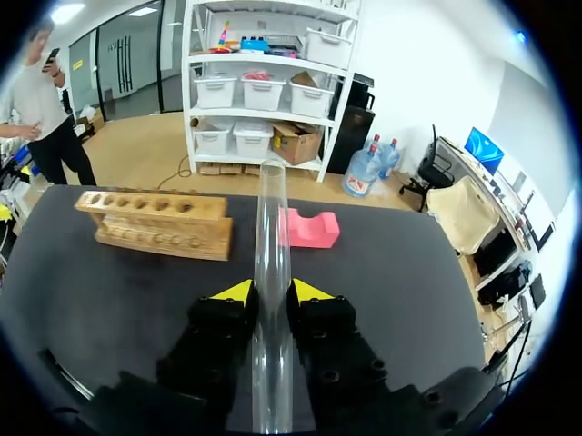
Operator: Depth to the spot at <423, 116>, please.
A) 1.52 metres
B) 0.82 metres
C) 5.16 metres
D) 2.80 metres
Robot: A
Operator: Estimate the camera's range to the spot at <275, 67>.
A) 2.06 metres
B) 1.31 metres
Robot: B
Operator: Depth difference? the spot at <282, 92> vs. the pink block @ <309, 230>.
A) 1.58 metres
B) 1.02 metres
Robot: B
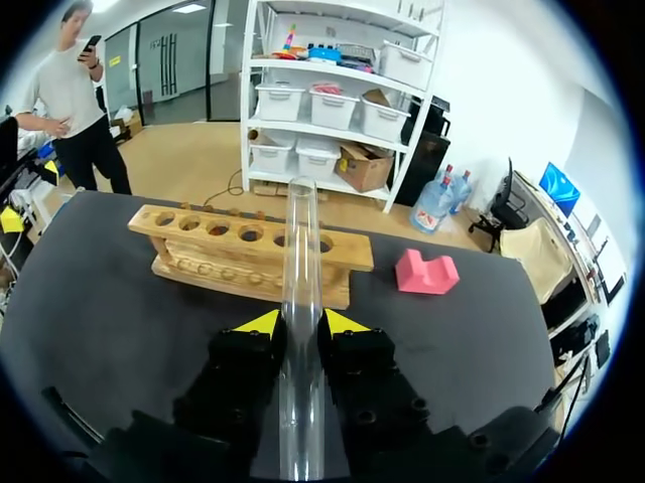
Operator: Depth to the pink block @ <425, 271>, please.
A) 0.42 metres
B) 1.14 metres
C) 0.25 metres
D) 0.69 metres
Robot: C
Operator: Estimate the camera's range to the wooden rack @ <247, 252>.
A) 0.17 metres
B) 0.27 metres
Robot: A
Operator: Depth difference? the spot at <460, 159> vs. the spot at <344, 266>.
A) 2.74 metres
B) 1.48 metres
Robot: B
